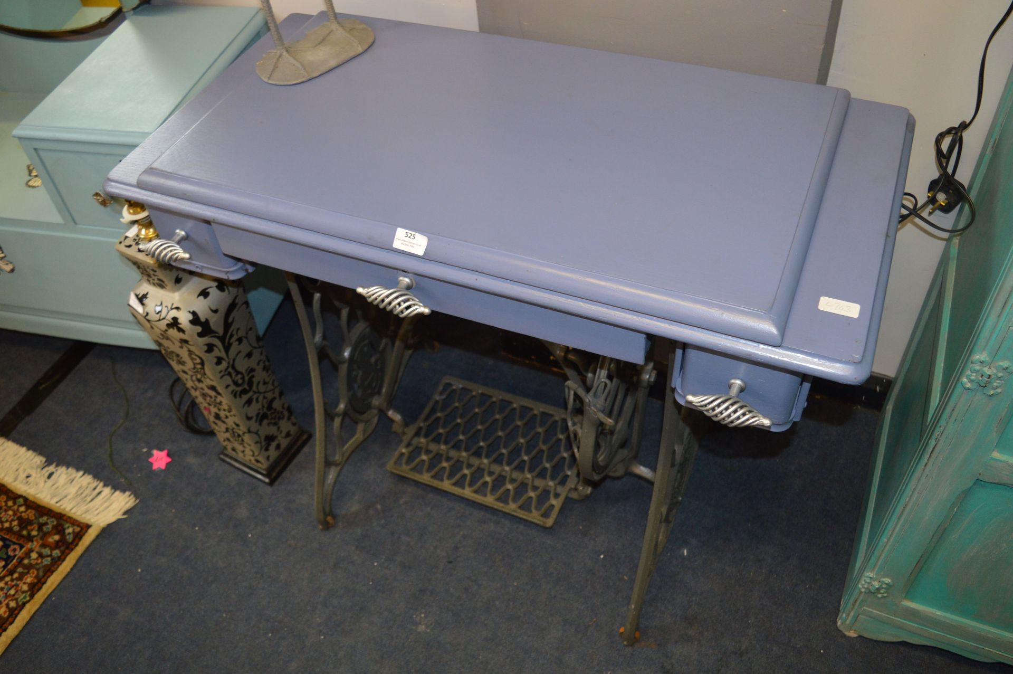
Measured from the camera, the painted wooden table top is 1.33 m away.
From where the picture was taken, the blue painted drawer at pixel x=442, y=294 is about 1.33 m away.
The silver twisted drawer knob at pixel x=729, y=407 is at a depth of 1.24 m.
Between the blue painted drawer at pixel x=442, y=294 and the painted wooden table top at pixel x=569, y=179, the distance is 0.20 m.
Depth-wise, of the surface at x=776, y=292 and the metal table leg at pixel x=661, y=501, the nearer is the surface at x=776, y=292.
